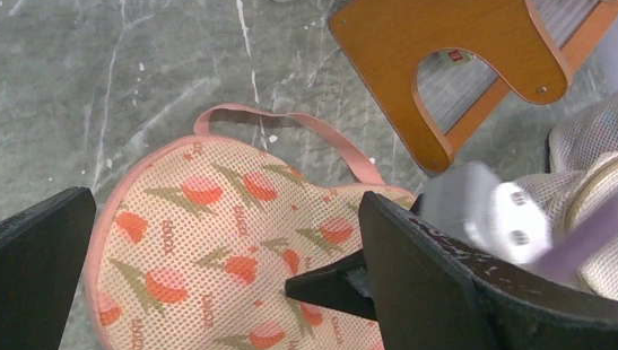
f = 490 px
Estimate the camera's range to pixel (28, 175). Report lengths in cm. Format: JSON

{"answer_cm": 31.5}

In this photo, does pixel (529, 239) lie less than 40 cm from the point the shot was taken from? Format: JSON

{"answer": true}

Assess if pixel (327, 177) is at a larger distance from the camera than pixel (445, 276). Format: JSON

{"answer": true}

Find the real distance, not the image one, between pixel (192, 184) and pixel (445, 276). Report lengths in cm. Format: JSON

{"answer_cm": 26.8}

